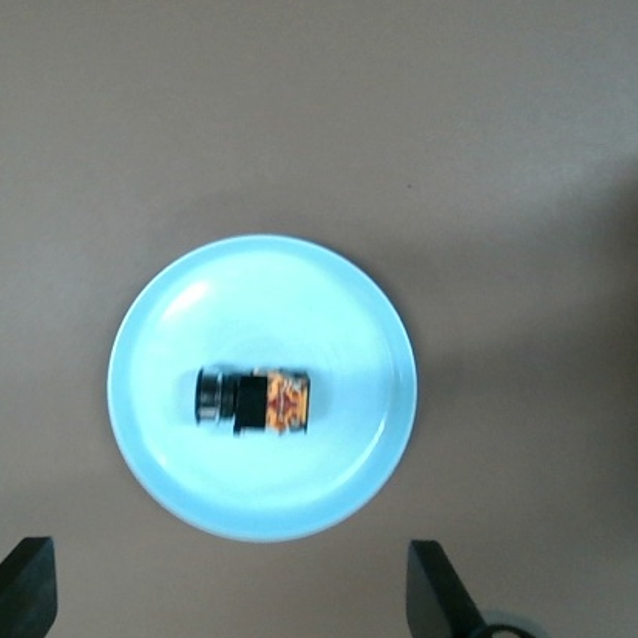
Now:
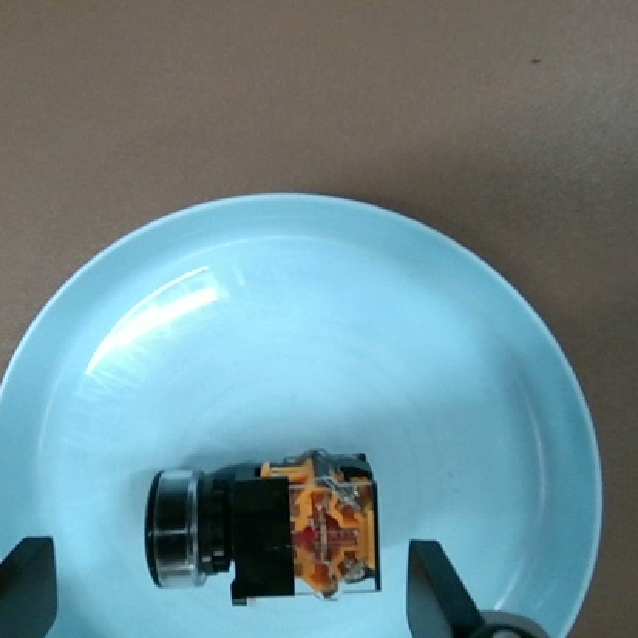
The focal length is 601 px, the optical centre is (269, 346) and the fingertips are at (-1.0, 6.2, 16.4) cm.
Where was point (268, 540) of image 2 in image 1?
[255, 403]
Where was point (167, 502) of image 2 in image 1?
[207, 382]
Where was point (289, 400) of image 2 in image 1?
[270, 339]
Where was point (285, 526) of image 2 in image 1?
[264, 397]
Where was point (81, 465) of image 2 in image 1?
[159, 363]
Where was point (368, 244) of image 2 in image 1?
[317, 265]
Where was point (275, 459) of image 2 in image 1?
[260, 370]
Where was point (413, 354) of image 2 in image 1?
[334, 321]
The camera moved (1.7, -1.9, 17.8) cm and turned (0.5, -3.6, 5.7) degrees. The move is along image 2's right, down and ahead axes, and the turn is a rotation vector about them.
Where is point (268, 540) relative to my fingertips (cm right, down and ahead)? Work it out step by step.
Same point in image 1: (255, 403)
Lens distortion: small
With the camera's turn undone = (255, 403) rotated by (-0.5, 3.6, -5.7) degrees = (299, 408)
Parallax in y = 408 - 540 = -132 px
Pixels from centre = 408 - 346 = 62 px
Depth = (focal length · move down - pixels from centre · move ahead) / parallax = (601 · (-1.9) - 62 · 17.8) / (-132) = (-1141.9 - 1103.6) / (-132) = -2245.5 / (-132) = 17.0 cm
Right of the camera = (x - centre x) · depth / focal length = (268 - 269) · 17.0 / 601 = 0.0 cm
Down from the camera = (y - centre y) · depth / focal length = (540 - 346) · 17.0 / 601 = 5.5 cm
Offset = (right, down, depth) - fingertips = (0.0, 5.5, 17.0) - (-1.0, 6.2, 16.4) = (1.0, -0.7, 0.6) cm
Is that point where the fingertips would close? maybe
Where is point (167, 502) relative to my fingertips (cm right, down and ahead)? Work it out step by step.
Same point in image 1: (207, 382)
Lens distortion: small
With the camera's turn undone = (207, 382) rotated by (-0.5, 3.6, -5.7) degrees = (249, 391)
Parallax in y = 391 - 502 = -111 px
Pixels from centre = 391 - 346 = 45 px
Depth = (focal length · move down - pixels from centre · move ahead) / parallax = (601 · (-1.9) - 45 · 17.8) / (-111) = (-1141.9 - 801) / (-111) = -1942.9 / (-111) = 17.5 cm
Right of the camera = (x - centre x) · depth / focal length = (167 - 269) · 17.5 / 601 = -3.0 cm
Down from the camera = (y - centre y) · depth / focal length = (502 - 346) · 17.5 / 601 = 4.5 cm
Offset = (right, down, depth) - fingertips = (-3.0, 4.5, 17.5) - (-1.0, 6.2, 16.4) = (-2.0, -1.7, 1.1) cm
Is that point where the fingertips would close? maybe
